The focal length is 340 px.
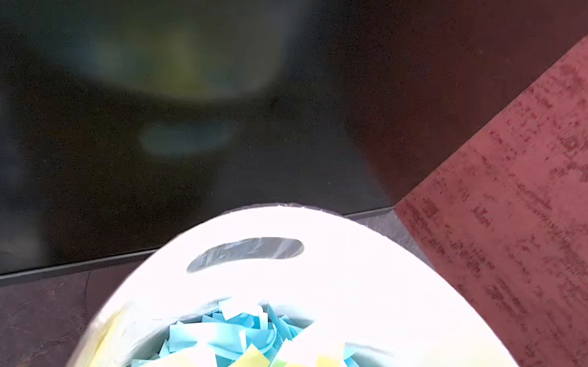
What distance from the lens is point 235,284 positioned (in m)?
0.25

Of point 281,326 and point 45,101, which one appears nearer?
point 45,101

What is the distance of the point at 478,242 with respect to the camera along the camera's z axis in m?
0.74

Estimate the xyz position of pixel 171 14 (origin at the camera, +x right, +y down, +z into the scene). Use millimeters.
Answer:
(-50, -63, 137)

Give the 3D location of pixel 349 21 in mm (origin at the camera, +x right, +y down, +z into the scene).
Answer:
(27, -77, 190)

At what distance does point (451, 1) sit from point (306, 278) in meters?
0.19

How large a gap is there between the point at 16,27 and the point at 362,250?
0.721ft

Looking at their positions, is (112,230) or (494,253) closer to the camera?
(112,230)

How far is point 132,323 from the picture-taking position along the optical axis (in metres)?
0.17

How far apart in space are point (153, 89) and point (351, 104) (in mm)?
140

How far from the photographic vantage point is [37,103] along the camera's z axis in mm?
132

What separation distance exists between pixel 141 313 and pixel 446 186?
72.9 centimetres

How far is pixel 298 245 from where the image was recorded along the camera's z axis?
0.797ft

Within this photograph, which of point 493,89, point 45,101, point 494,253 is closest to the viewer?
point 45,101

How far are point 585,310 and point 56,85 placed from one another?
79.1 centimetres

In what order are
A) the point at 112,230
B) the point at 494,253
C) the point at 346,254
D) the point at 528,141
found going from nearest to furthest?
1. the point at 112,230
2. the point at 346,254
3. the point at 528,141
4. the point at 494,253

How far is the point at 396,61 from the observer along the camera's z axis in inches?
9.33

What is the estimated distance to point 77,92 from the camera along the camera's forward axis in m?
0.14

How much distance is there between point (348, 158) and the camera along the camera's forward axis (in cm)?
31.3

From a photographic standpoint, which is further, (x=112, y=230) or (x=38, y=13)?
(x=112, y=230)

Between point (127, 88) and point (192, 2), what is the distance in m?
0.04

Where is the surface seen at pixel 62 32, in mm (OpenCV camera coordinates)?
(-86, -52, 120)

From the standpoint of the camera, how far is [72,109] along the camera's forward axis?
0.466 ft
